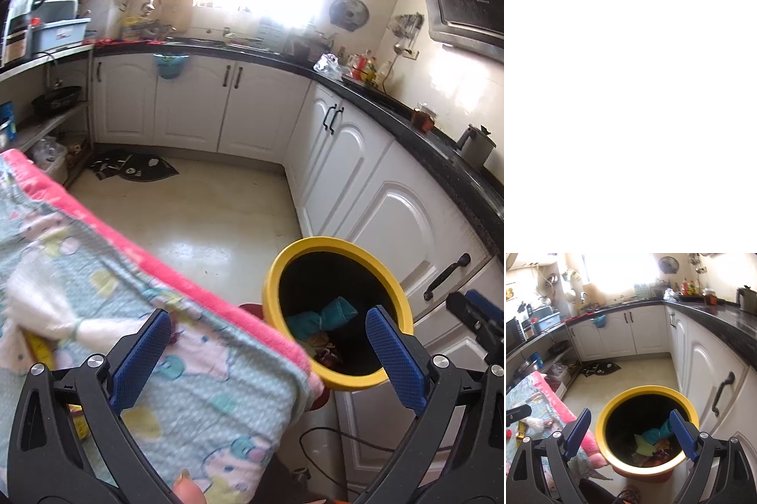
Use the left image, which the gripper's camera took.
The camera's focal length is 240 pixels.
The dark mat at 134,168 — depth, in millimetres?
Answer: Roughly 1234mm from the viewpoint.
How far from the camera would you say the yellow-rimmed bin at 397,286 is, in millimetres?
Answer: Somewhere near 387mm.
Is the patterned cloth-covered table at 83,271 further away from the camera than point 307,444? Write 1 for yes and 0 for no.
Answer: 0
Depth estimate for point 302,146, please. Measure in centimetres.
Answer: 113.0cm, roughly.
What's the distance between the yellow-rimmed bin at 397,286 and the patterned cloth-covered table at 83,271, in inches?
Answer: roughly 19.5in
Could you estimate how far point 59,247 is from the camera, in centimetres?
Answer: Close to 22.7cm.
